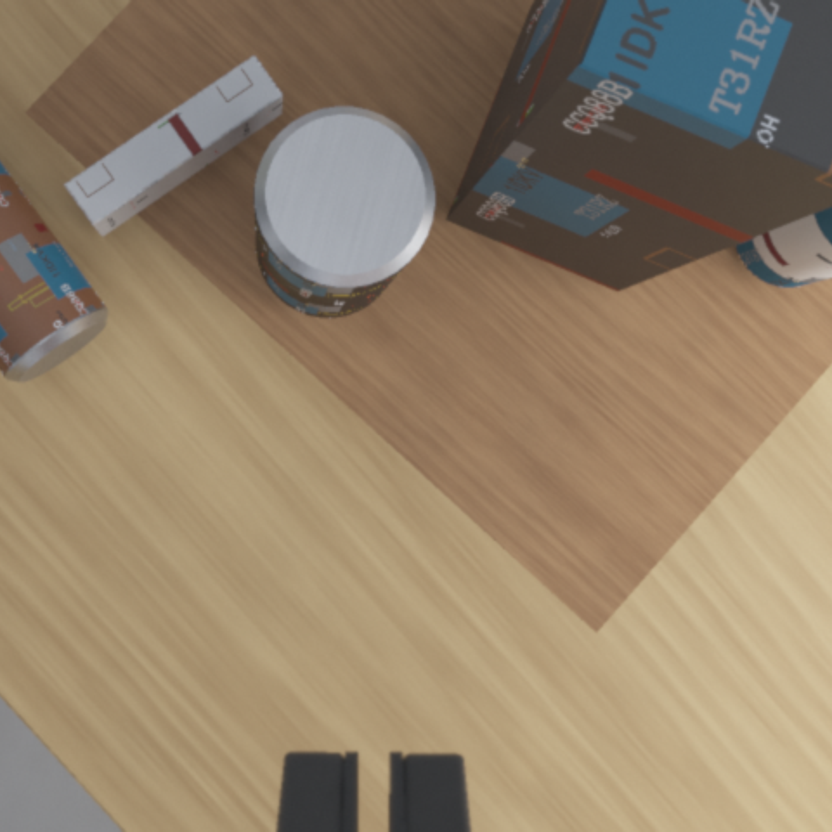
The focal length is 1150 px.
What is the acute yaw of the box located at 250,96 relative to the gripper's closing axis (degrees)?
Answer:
around 36 degrees
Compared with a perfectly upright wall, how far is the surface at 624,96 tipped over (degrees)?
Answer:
around 1 degree
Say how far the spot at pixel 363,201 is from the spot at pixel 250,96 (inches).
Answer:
around 5 in
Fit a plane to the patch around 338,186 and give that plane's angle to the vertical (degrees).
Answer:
around 90 degrees
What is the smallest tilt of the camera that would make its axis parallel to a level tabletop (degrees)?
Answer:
around 82 degrees
